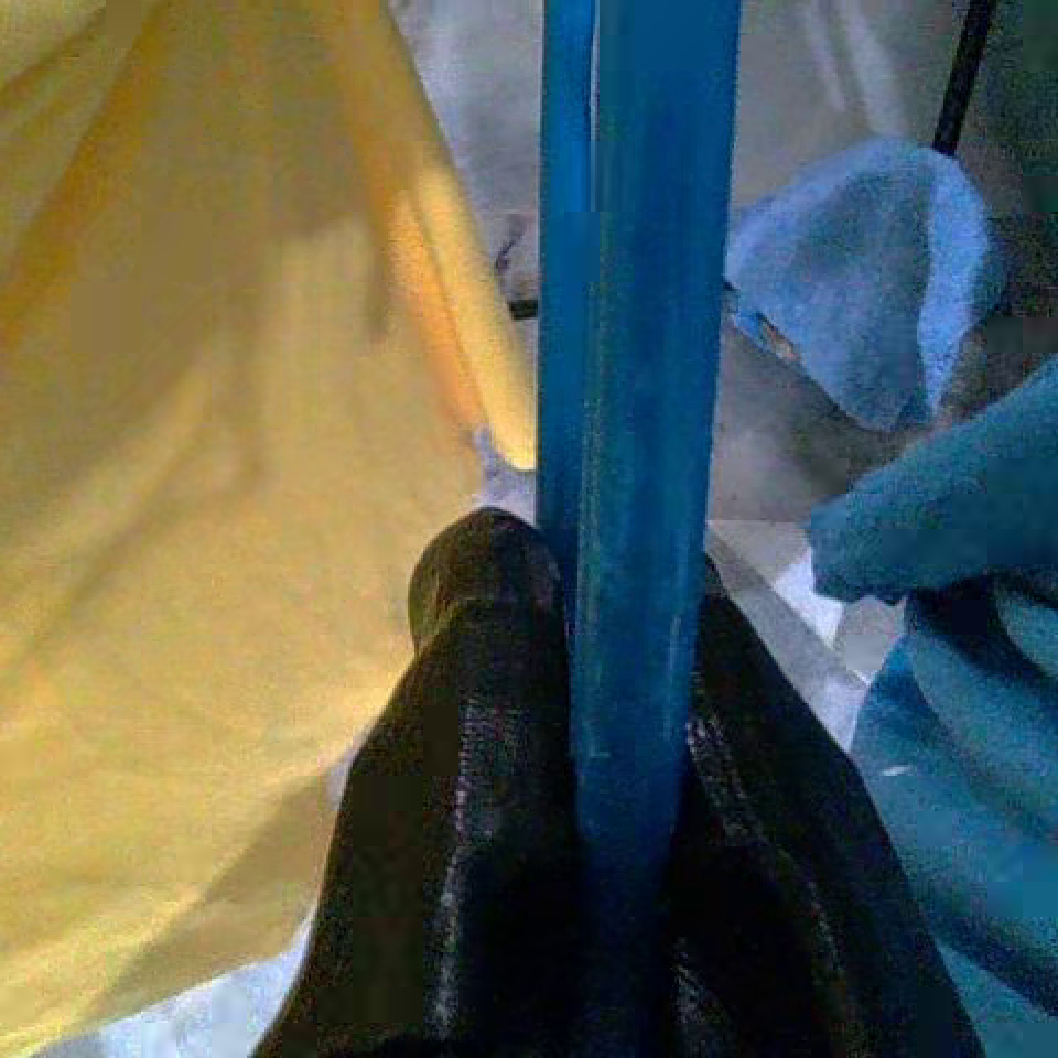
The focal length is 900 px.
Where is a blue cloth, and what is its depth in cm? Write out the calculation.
Position in the image: (873, 263)
Edge pixels: (800, 359), (955, 164)
Size in the image = √((955 - 800)² + (359 - 164)²) = 249 px
Actual size ≈ 19.7 cm
Depth = focal length × actual size / size in the image = 900 × 19.7 / 249 = 71.2 cm
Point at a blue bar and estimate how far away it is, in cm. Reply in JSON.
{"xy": [666, 56], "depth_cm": 5.8}
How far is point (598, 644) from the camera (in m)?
0.060
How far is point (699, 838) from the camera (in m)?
0.061
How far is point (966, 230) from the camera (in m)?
0.719
